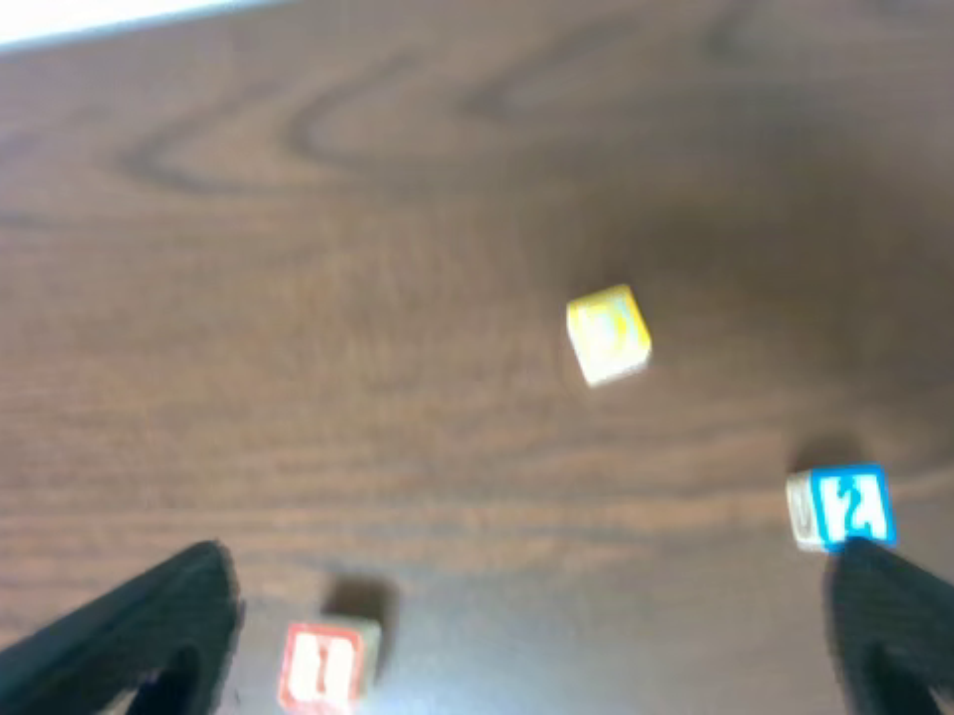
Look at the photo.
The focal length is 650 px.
As a shutter curtain closes across the frame starting from the right, which is hidden last, the block near (837, 495) or the cube near (330, 652)?
the cube

If the cube near (330, 652) is towed to the left on screen, is it being pulled toward the block near (837, 495)?
no

Which of the block near (837, 495) or the cube near (330, 652) leaves more empty space between itself and the bottom of the image?
the block

